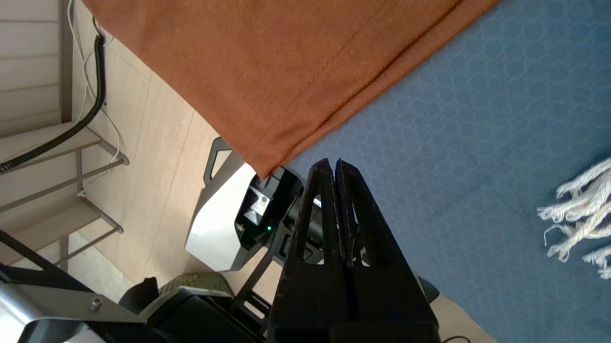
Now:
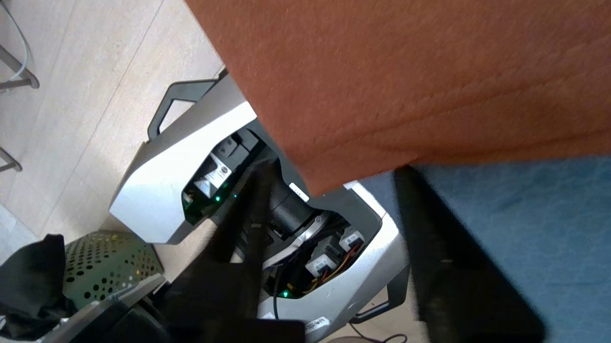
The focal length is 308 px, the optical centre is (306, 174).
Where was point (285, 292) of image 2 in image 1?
hidden
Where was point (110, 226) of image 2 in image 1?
[191, 269]
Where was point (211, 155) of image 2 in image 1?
[250, 188]
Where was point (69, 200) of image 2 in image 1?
[158, 251]
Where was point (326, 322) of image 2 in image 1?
hidden
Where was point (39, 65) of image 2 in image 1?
[128, 147]
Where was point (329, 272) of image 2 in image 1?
hidden
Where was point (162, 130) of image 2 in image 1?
[213, 176]
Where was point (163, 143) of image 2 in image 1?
[215, 185]
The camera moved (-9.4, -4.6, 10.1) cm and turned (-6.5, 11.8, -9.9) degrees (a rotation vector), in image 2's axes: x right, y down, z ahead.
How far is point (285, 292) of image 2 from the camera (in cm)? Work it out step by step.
Same point in image 1: hidden, so can't triangulate
Depth: about 67.6 cm
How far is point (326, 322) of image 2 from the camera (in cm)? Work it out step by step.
Same point in image 1: hidden, so can't triangulate
Depth: about 64.4 cm
